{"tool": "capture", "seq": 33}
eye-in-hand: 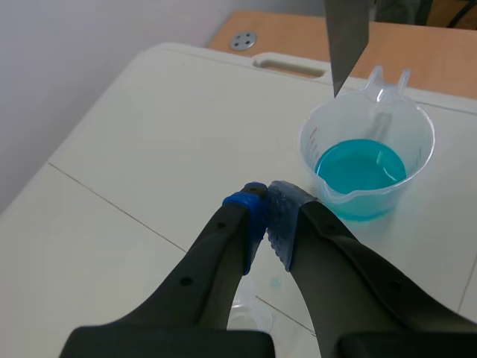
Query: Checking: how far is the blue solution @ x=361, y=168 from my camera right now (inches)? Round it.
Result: 11 inches
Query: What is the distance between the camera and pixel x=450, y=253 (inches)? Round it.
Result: 9 inches
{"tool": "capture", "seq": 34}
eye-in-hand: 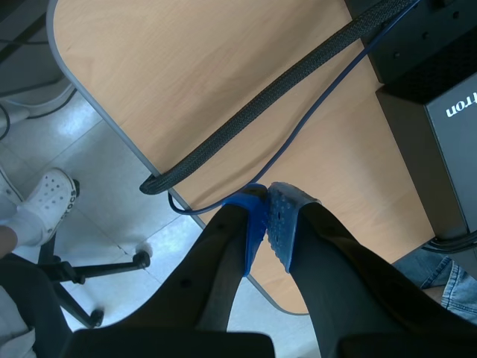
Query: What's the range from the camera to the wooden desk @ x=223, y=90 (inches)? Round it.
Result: 11 inches
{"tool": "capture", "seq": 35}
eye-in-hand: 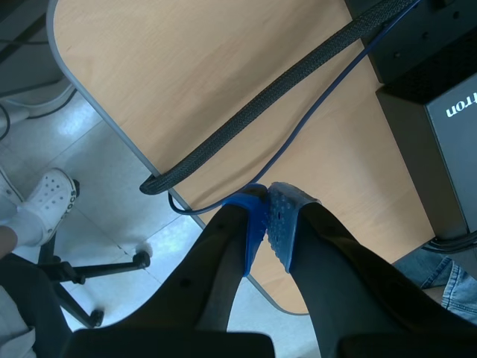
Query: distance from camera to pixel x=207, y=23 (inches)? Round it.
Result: 10 inches
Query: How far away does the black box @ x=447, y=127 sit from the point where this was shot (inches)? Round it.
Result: 10 inches
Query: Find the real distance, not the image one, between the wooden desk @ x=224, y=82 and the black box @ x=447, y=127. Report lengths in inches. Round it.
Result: 8 inches
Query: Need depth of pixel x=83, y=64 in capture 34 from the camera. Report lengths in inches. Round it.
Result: 10 inches
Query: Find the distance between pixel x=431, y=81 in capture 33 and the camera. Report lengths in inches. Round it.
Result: 24 inches
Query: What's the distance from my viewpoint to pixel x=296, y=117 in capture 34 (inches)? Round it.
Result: 12 inches
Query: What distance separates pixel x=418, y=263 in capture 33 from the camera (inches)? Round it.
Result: 10 inches
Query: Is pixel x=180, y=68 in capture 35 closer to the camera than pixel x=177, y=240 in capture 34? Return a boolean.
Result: true
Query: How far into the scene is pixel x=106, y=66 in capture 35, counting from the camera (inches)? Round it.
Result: 10 inches
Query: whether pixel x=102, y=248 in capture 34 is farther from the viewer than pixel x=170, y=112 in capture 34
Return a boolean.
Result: true
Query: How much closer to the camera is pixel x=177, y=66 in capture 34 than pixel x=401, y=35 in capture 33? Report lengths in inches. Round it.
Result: 16 inches
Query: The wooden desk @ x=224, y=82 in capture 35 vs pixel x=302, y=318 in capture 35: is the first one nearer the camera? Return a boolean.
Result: true
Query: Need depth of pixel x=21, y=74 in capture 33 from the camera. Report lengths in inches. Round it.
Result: 20 inches
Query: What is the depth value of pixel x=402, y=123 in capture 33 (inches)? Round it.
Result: 10 inches
